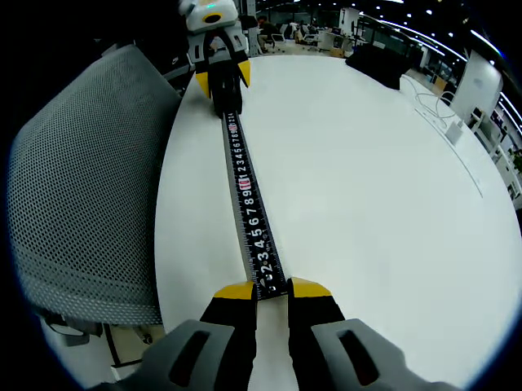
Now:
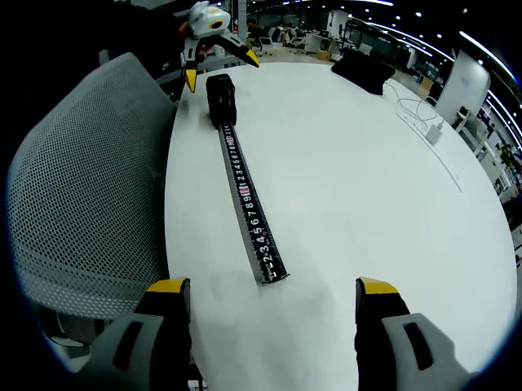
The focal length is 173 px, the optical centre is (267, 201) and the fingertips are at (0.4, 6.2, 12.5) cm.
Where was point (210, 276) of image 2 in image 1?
[199, 287]
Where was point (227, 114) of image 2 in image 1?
[232, 102]
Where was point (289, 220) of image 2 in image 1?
[295, 222]
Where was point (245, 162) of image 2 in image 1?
[247, 151]
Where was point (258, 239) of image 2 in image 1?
[257, 244]
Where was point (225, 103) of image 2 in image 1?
[229, 89]
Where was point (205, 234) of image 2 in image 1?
[197, 235]
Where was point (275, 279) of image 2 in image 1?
[274, 295]
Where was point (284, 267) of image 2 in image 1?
[285, 282]
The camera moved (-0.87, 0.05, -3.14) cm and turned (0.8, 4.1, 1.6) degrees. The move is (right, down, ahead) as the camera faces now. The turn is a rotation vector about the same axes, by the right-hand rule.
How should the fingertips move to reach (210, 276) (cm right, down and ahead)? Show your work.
Same point in image 1: (199, 287)
Lens distortion: too large to triangulate
Depth by eye ≈ 15.6 cm
Right of the camera ≈ -5.7 cm
Down from the camera ≈ 7.6 cm
Offset = (right, down, depth) - fingertips = (-5.7, 7.6, 15.6) - (0.4, 6.2, 12.5) = (-6.1, 1.4, 3.1) cm
Would closing now pinch that exact spot? no
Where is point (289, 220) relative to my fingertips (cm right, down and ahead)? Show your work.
Same point in image 1: (295, 222)
Lens distortion: small
Without the rotation = (295, 222) rotated by (-0.8, -4.1, -1.6) degrees = (283, 224)
Parallax in x = 283 - 289 = -6 px, too small to triangulate
Depth by eye ≈ 18.9 cm
Right of the camera = (x - centre x) · depth / focal length = (289 - 267) · 18.9 / 173 = 2.4 cm
Down from the camera = (y - centre y) · depth / focal length = (220 - 201) · 18.9 / 173 = 2.1 cm
Offset = (right, down, depth) - fingertips = (2.4, 2.1, 18.9) - (0.4, 6.2, 12.5) = (2.0, -4.1, 6.4) cm
Would closing now pinch that exact spot? no
